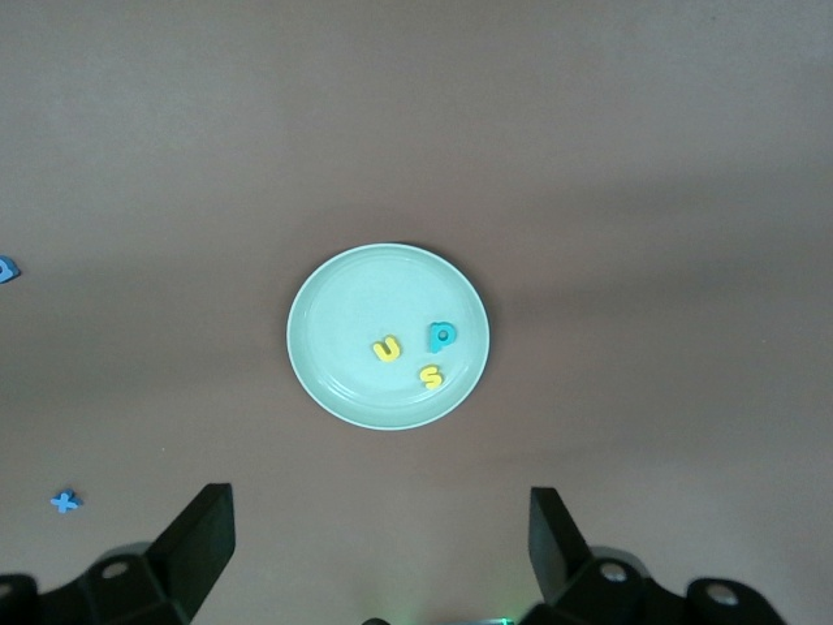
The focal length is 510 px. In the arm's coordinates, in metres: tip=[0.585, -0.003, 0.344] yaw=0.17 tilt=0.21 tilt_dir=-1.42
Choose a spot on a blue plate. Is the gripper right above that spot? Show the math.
Blue plate: at (388, 324)
Where the gripper would land: (405, 265)
Offset right in the image: about -0.019 m
Offset up in the image: about -0.063 m
Image right, in the arm's axes = (cos(yaw), sin(yaw)) = (cos(0.17), sin(0.17)) = (0.986, 0.169)
Image up, in the arm's axes = (-sin(yaw), cos(yaw)) = (-0.169, 0.986)
Move = offset right * image right + offset up * image up = -0.019 * (0.986, 0.169) + (-0.063) * (-0.169, 0.986) = (-0.008, -0.065) m
Goal = tip + move = (0.585, -0.003) + (-0.008, -0.065) = (0.577, -0.068) m
Distance to move = sqrt((-0.008)^2 + (-0.065)^2) = 0.065 m
Lined up (within 0.02 m)? 0.065 >= 0.02, so no
